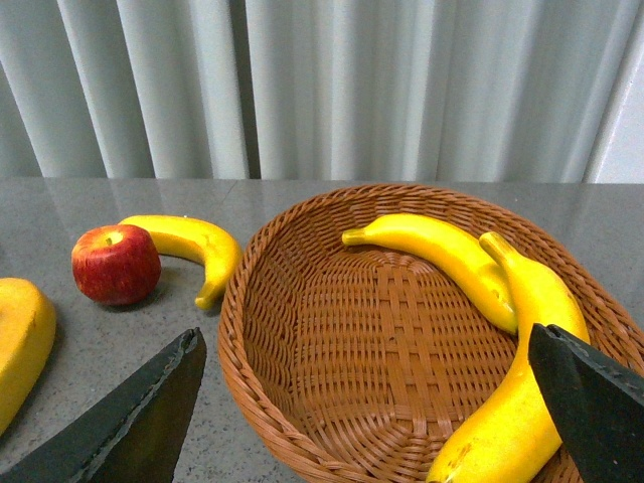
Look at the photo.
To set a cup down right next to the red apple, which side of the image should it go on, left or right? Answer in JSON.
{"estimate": "left"}

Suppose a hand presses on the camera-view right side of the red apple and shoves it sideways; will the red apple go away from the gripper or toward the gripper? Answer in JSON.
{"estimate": "away from the gripper"}

